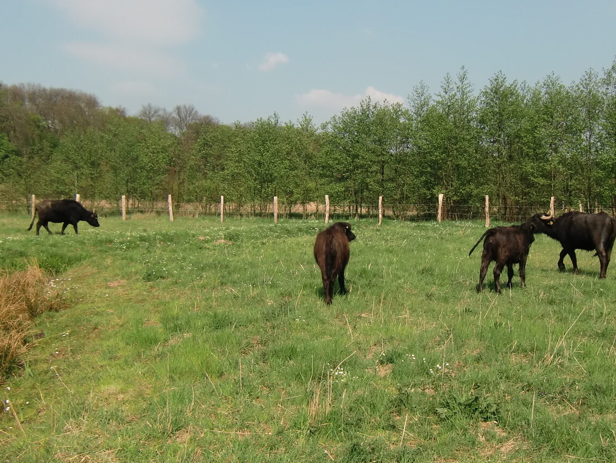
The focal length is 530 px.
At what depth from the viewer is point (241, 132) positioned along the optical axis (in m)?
59.5

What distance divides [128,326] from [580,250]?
553 inches

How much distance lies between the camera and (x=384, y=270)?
41.3ft

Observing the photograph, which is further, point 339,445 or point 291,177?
point 291,177

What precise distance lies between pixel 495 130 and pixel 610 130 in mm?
8359

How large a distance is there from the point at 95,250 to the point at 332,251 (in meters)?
10.6

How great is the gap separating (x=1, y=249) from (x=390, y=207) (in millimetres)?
32812

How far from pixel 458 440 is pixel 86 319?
8.11 meters

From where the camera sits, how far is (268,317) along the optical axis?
363 inches

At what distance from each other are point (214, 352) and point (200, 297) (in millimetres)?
3449

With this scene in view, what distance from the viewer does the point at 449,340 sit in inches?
282

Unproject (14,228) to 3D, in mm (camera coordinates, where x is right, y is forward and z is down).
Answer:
(-14879, 28318, -107)

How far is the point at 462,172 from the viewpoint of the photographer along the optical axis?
41.7 meters

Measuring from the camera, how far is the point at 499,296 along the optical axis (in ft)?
31.9

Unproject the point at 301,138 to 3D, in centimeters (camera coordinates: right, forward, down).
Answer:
(-48, 5451, -938)

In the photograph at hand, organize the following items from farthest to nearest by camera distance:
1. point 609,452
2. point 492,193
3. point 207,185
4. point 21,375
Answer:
point 207,185 → point 492,193 → point 21,375 → point 609,452

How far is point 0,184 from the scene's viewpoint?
48988 mm

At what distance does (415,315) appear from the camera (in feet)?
28.8

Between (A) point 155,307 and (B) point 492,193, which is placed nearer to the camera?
(A) point 155,307

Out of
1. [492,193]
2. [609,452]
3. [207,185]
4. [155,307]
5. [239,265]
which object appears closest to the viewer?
[609,452]

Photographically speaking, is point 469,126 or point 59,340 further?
point 469,126

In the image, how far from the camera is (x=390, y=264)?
44.5 ft

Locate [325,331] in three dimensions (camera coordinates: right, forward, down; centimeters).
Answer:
(30, 822, 157)
